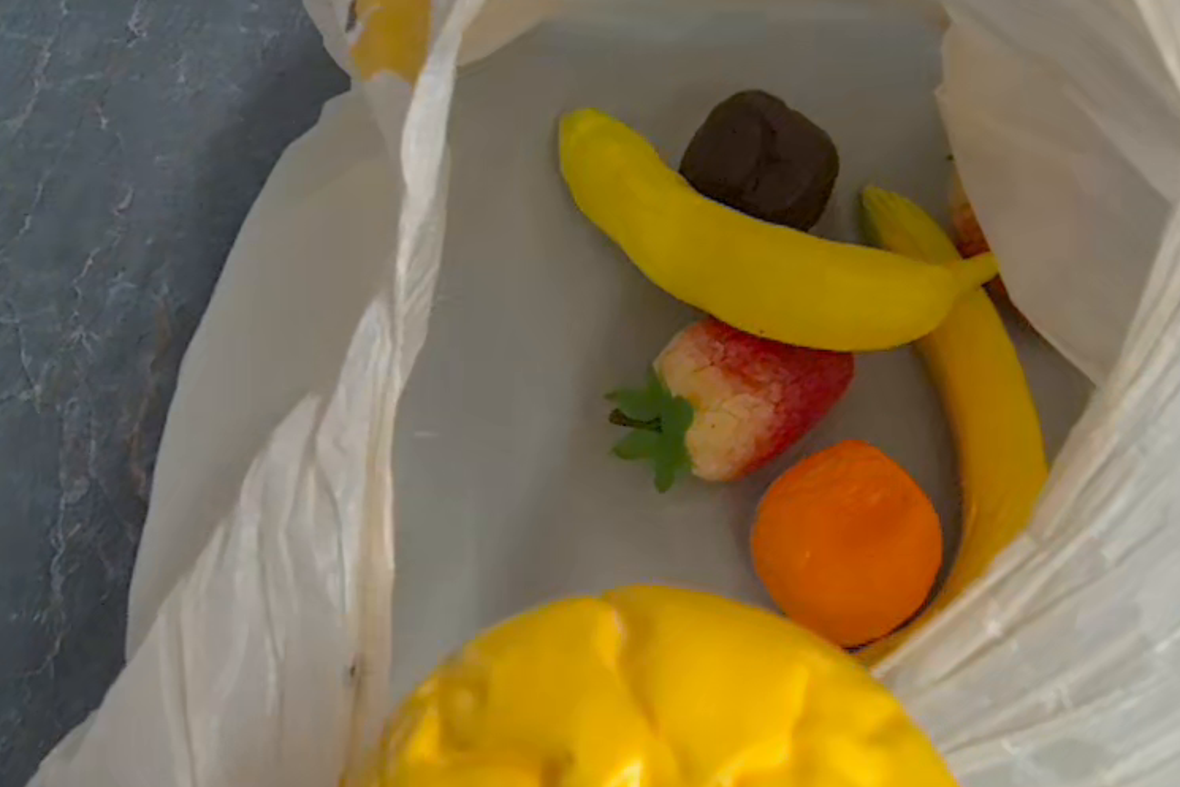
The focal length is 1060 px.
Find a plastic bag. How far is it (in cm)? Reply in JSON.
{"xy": [1134, 486], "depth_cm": 13.9}
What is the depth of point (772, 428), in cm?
35.0
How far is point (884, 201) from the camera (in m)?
0.39
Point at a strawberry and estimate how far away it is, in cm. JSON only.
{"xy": [730, 396], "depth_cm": 34.9}
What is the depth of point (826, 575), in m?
0.33
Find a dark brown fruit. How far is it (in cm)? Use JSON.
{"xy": [759, 159], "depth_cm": 37.3}
